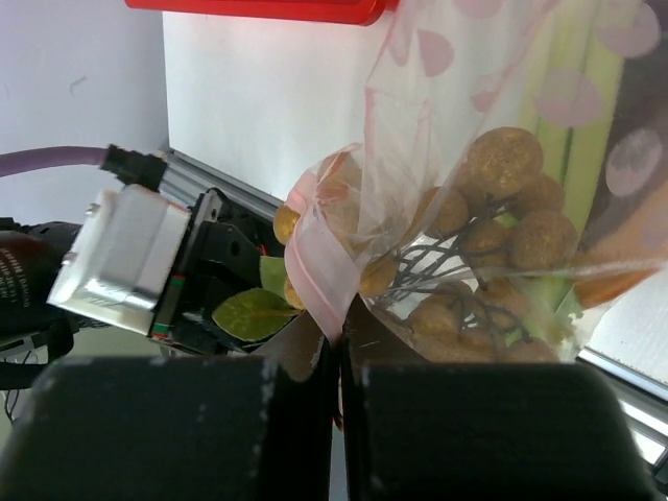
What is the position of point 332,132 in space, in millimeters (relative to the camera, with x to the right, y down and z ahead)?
(8, -119, 437)

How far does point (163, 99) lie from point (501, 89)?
2.258 feet

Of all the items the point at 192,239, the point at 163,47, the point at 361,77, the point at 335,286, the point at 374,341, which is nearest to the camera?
the point at 374,341

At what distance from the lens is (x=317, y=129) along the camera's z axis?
17.75 inches

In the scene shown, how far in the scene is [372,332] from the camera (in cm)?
9.9

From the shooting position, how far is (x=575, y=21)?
0.240 m

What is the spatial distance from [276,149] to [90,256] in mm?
390

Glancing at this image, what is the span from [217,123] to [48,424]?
1.943ft

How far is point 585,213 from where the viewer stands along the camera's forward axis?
25.2cm

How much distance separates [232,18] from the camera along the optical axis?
1.667ft

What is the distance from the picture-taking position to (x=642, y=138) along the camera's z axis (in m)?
0.238

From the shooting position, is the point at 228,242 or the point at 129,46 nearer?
the point at 228,242

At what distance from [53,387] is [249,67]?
1.729 feet

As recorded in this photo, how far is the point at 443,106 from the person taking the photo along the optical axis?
0.293 m

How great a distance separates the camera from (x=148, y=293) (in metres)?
0.145

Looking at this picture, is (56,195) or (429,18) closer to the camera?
(429,18)

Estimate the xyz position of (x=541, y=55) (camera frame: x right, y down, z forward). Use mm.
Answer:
(140, -119, 255)

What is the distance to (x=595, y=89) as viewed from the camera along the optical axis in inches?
9.51

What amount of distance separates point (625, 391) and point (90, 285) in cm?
37.8

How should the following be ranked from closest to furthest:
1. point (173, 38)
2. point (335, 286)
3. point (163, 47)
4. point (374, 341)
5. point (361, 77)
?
1. point (374, 341)
2. point (335, 286)
3. point (361, 77)
4. point (173, 38)
5. point (163, 47)

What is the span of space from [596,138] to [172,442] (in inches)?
11.44

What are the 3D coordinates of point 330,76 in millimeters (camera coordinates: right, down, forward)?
(6, -172, 420)
